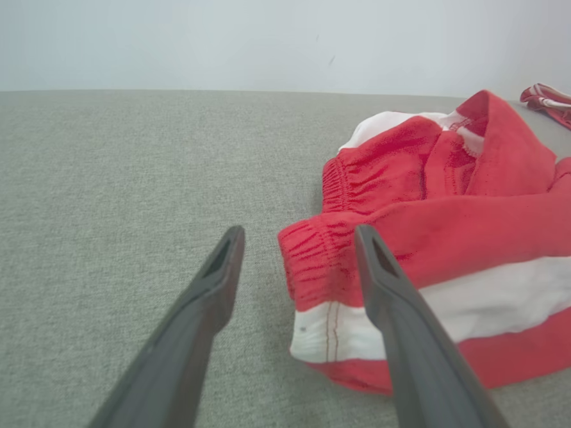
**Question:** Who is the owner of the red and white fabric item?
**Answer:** The photo cannot show this.

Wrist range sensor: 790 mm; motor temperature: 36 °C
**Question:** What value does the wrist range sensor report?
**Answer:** The wrist range sensor reports 790 mm.

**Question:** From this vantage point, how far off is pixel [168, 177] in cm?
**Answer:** 22.4

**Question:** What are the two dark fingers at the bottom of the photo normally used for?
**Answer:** They are normally used for gripping and holding objects.

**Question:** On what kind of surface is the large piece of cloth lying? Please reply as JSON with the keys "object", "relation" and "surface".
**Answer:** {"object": "large piece of cloth", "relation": "on", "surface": "grey flat surface"}

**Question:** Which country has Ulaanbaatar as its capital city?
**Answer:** Mongolia

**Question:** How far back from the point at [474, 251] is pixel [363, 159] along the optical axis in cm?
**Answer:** 6.5

